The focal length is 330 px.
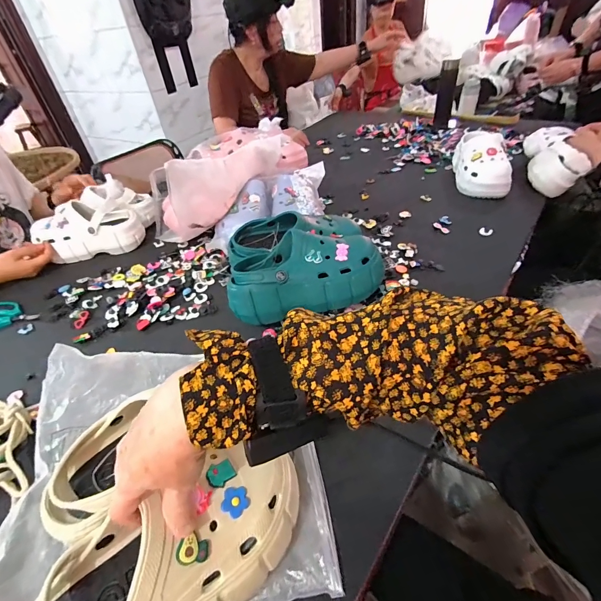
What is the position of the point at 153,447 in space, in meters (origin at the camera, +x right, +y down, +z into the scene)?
(-0.098, 0.098, 0.218)

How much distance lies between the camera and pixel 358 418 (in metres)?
0.224

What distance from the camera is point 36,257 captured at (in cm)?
75.9

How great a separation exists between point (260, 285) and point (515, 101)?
1.918 metres

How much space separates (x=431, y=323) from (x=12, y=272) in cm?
88.5

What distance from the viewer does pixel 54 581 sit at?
0.266m

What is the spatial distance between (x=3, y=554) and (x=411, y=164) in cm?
124.0

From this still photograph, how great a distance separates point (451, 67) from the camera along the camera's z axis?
134.1cm

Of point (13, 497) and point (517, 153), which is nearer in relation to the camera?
point (13, 497)

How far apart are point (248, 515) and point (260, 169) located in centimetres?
71.0

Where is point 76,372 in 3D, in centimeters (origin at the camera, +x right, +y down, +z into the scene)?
(-32.0, 10.3, 46.9)

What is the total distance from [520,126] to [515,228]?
792 millimetres

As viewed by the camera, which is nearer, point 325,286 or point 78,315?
point 325,286

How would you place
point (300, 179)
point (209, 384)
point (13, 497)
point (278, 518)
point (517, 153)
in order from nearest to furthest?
point (209, 384) < point (278, 518) < point (13, 497) < point (300, 179) < point (517, 153)

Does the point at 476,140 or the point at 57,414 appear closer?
the point at 57,414

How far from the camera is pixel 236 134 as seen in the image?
78.3 cm

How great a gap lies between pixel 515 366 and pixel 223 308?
0.501m

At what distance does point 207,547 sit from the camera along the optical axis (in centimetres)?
27.0

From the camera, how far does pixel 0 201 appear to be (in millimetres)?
895

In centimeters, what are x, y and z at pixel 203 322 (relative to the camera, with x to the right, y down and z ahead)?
(-17.7, 4.0, 60.5)

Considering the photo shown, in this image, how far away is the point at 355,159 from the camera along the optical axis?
117.6 cm

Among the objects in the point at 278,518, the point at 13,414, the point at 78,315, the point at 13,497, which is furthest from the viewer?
the point at 78,315

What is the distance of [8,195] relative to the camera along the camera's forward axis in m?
0.936
